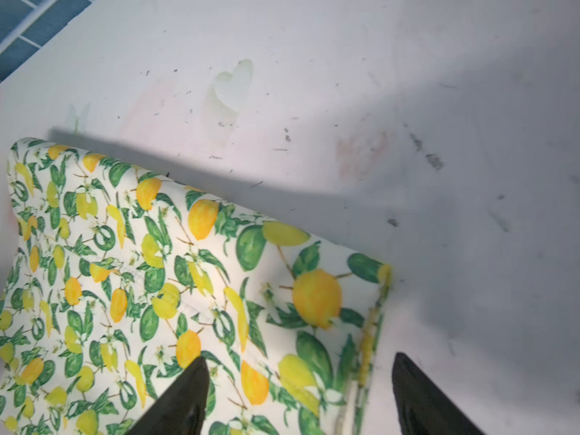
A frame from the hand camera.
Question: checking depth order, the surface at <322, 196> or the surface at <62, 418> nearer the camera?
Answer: The surface at <322, 196>

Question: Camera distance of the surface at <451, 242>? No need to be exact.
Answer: 0.11 m

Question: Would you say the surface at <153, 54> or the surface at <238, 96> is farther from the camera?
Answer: The surface at <153, 54>

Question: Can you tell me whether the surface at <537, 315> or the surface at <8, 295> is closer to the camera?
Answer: The surface at <537, 315>

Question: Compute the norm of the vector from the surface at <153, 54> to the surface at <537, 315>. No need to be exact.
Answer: 0.29 m

